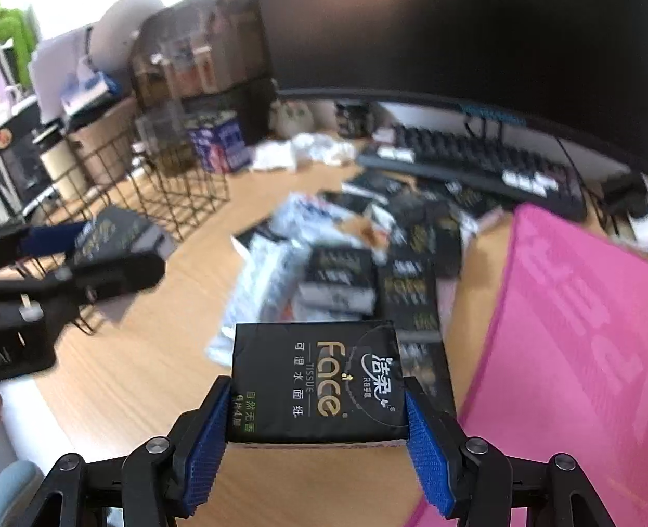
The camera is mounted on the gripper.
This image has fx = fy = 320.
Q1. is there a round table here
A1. No

Q2. Point to the keyboard.
A2. 477,163

Q3. Looking at this photo, would you say the surface at 260,328 is nearer to the camera than the surface at 494,148?
A3. Yes

